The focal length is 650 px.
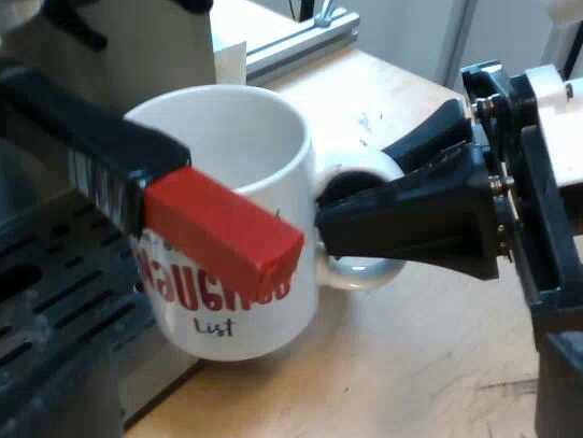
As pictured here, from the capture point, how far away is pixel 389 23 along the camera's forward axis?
139.0 centimetres

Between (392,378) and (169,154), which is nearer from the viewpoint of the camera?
(169,154)

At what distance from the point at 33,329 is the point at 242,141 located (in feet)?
0.46

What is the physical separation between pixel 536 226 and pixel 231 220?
0.11 m

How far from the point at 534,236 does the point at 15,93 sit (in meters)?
0.18

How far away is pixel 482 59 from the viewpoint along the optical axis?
133.3cm

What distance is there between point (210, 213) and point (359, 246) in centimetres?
9.8

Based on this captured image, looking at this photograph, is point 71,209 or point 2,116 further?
point 71,209

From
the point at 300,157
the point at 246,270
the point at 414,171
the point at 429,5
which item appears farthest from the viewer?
the point at 429,5

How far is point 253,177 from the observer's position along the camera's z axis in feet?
1.01

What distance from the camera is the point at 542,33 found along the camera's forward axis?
123.8 cm

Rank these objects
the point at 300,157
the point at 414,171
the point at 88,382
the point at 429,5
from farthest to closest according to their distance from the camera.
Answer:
the point at 429,5
the point at 414,171
the point at 300,157
the point at 88,382

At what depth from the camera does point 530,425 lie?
0.38 metres

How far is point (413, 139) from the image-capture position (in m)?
0.28

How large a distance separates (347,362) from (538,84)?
0.22 metres

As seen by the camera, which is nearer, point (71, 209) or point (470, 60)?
point (71, 209)

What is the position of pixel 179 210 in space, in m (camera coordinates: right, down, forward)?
(-0.032, -0.002, 0.187)

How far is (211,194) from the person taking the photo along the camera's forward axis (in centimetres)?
19.4

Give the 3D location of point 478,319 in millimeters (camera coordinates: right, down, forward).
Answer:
(127, 68, 437)

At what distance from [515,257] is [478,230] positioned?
0.066ft

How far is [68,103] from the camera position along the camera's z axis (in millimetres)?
215

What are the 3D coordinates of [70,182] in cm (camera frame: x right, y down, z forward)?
(-7.0, -1.1, 21.1)

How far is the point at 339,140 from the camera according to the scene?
0.60 m
